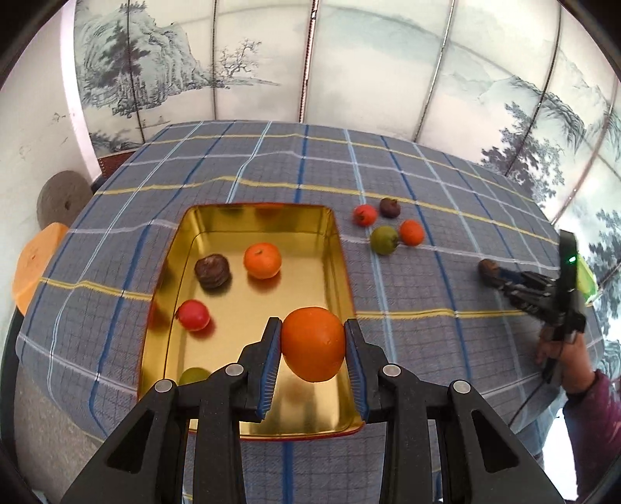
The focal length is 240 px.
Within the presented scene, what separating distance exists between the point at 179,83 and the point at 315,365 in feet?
4.416

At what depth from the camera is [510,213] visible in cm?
45.8

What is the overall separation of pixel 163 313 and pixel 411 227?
317 mm

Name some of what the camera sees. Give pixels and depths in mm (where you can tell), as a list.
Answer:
- red fruit [193, 315]: 198 mm
- grey disc [62, 198]
- painted screen [349, 58]: 629 mm
- blue plaid cloth [427, 186]: 440 mm
- gold tin tray [338, 258]: 246 mm
- brown fruit [212, 272]: 235 mm

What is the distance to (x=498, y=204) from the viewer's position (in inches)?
18.47

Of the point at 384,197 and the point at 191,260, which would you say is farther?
the point at 384,197

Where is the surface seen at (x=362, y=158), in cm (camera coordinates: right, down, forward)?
(11.1, -22.5, 47.4)

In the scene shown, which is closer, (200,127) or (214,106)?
(200,127)

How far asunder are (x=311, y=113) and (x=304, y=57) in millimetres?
248

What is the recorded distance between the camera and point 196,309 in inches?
7.94

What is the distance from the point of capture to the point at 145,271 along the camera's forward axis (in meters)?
0.248

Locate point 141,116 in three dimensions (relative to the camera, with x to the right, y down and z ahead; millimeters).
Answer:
(-953, -820, 896)

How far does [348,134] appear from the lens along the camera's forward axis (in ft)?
1.841

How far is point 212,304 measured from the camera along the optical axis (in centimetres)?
23.8

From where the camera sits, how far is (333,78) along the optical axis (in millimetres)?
702

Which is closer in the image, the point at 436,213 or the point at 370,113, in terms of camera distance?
the point at 436,213

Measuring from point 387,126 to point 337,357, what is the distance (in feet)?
3.322

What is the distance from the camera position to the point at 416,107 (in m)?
0.757
